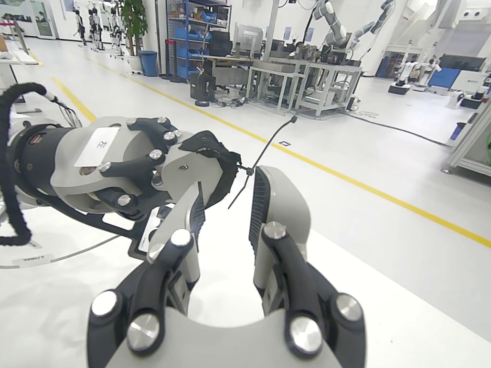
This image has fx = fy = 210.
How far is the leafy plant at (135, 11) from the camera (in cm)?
441.0
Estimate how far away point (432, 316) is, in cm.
30.2
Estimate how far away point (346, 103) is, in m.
3.944
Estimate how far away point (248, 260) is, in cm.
35.2
